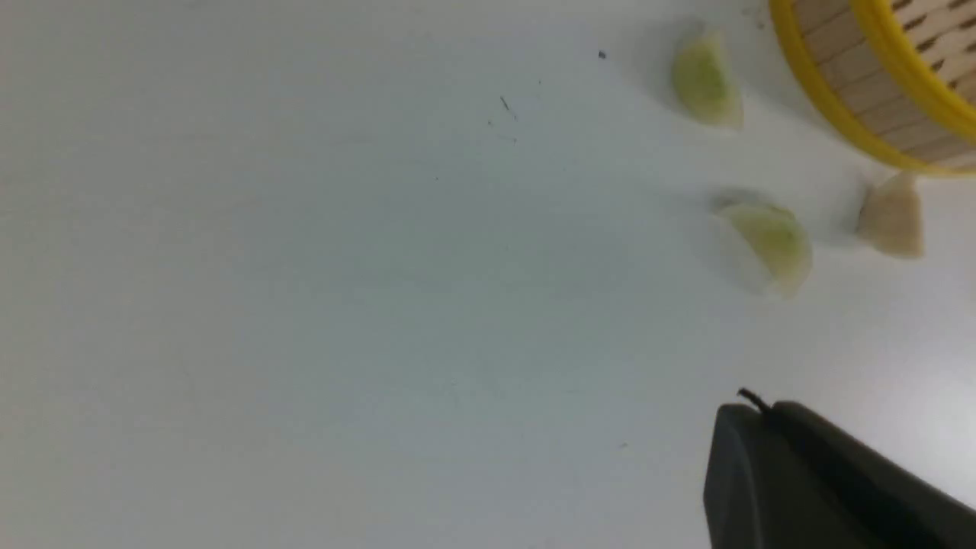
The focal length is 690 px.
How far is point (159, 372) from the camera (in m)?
0.281
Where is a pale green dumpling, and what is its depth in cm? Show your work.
Position in the image: (706, 88)
Edge pixels: (690, 42), (720, 126)
Apparent size = √((720 − 690)² + (126 − 42)²) = 89 px
Actual size ≈ 4.7 cm
Distance from the camera = focal length × actual size / apparent size = 690 × 4.7 / 89 = 36.4 cm
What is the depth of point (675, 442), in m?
0.342
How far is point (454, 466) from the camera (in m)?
0.310
